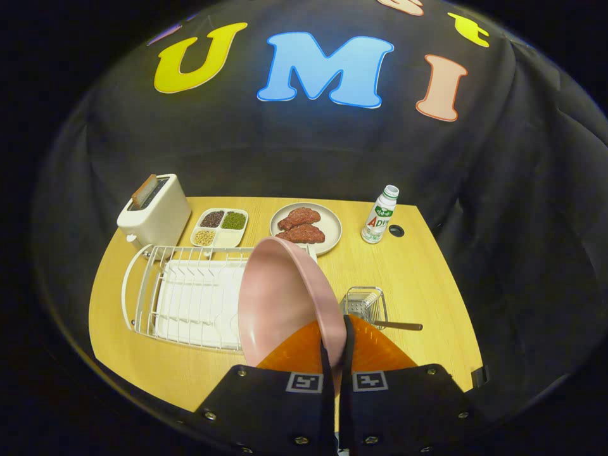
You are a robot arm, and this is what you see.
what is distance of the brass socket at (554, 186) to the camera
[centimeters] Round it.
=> can't see any brass socket
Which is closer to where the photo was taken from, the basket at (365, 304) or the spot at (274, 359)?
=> the spot at (274, 359)
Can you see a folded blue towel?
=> no
